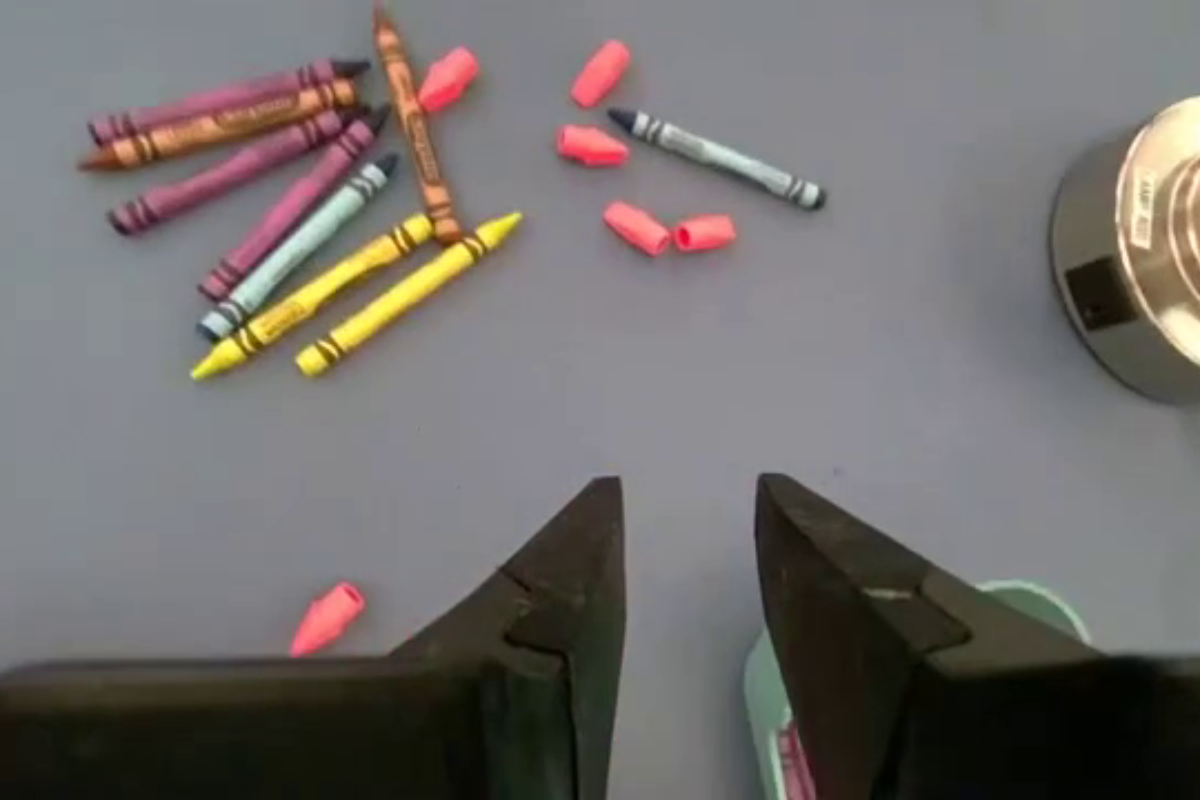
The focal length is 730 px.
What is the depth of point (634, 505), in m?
0.260
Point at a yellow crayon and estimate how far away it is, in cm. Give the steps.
Pixel: (465, 254)
Edge pixels: (301, 369), (520, 214)
Span in pixels = sqrt((520 - 301)**2 + (369 - 214)**2) = 268 px
Actual span ~ 9.2 cm
Depth = focal length * actual span / span in pixels = 730 * 9.2 / 268 = 25.1 cm
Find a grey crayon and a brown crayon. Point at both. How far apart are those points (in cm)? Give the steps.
Grey crayon: at (656, 132), depth ~ 27.7 cm
Brown crayon: at (203, 132), depth ~ 24.0 cm
Difference in the image plane ~ 15.4 cm
Depth difference = 27.7 - 24.0 = 3.7 cm
Straight-line distance = sqrt(difference in the image plane**2 + depth difference**2) = sqrt(15.4**2 + 3.7**2) = 15.8 cm
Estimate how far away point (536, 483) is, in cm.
25.4
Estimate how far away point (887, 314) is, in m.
0.293
